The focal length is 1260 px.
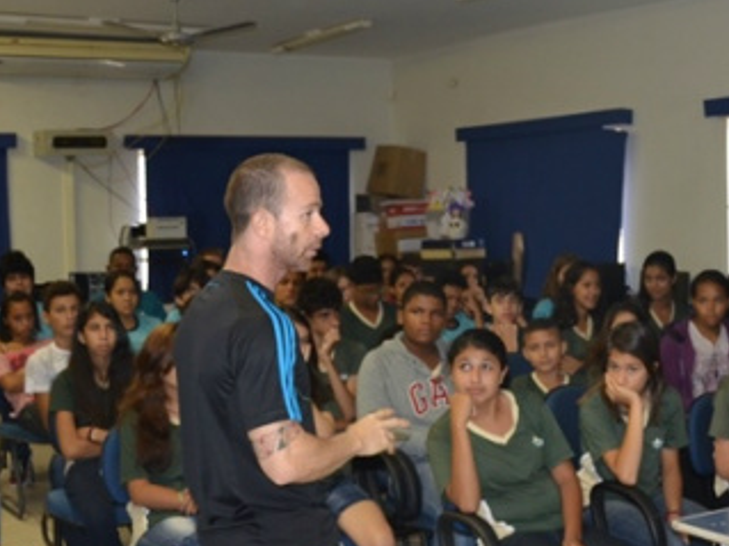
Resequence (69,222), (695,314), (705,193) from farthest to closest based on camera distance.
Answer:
(69,222)
(705,193)
(695,314)

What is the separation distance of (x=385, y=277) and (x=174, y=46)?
268 centimetres

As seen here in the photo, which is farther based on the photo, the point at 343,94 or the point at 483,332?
the point at 343,94

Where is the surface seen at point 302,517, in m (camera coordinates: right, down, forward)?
(-0.12, 0.46, 2.37)

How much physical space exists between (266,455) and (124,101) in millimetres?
8928

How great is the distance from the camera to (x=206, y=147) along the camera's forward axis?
36.1ft

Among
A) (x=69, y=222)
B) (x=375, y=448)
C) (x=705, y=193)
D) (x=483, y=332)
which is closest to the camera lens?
(x=375, y=448)

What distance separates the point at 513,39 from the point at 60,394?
620 centimetres

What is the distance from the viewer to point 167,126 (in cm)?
1092

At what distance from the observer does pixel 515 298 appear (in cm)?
629

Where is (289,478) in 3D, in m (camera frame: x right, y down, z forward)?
(-0.13, 0.36, 2.24)

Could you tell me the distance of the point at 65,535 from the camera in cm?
486

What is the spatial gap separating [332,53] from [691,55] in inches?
151

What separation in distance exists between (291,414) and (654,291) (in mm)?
4805

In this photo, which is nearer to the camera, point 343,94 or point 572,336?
point 572,336

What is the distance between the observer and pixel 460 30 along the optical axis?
396 inches

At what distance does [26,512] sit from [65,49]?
417 cm

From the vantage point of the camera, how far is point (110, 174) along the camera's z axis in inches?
426

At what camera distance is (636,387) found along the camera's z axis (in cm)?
392

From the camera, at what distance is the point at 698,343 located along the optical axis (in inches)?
225

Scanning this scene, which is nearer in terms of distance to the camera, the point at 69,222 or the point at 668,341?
the point at 668,341

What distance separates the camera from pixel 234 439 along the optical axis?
90.9 inches

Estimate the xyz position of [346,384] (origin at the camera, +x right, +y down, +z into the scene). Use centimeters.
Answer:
(-8, 50, 568)
